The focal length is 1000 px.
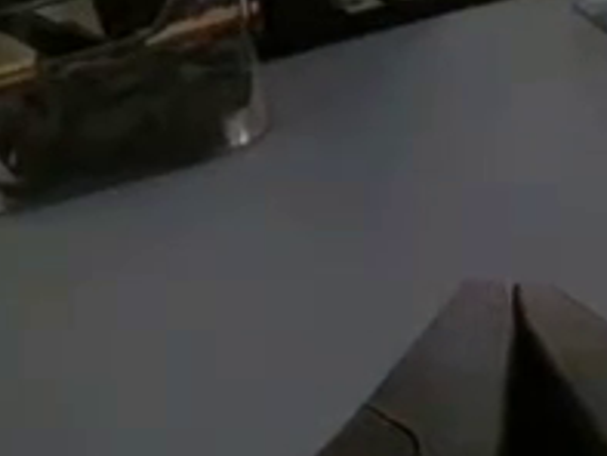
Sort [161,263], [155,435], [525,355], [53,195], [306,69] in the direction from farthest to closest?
[306,69] > [53,195] > [161,263] > [155,435] > [525,355]

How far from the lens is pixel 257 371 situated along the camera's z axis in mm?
403

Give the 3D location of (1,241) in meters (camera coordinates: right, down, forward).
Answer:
(-0.164, 0.006, 0.576)

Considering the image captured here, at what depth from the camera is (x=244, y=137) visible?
0.602 metres

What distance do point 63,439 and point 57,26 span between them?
0.365 m

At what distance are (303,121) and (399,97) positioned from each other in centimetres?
6.0

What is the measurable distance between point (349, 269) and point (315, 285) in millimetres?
16

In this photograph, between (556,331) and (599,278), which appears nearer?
(556,331)

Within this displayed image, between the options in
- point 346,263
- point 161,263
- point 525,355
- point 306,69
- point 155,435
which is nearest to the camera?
point 525,355

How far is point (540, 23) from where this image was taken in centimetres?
66.0

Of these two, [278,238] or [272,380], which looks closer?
[272,380]

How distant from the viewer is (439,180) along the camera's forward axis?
500 millimetres

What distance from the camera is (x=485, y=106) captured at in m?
0.566

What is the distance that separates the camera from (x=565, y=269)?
1.321 feet

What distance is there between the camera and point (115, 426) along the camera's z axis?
396 mm

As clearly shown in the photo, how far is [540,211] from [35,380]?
0.754ft

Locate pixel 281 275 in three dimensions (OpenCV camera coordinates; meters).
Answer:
(-0.008, 0.021, 0.459)

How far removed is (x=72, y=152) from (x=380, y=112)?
181mm

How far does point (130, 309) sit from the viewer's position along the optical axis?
472 millimetres

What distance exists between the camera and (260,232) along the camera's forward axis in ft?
1.644

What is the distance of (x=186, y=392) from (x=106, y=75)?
0.825 feet

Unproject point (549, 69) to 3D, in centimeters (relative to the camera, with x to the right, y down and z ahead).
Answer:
(14.8, -9.5, 58.8)

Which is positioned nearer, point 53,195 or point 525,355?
point 525,355
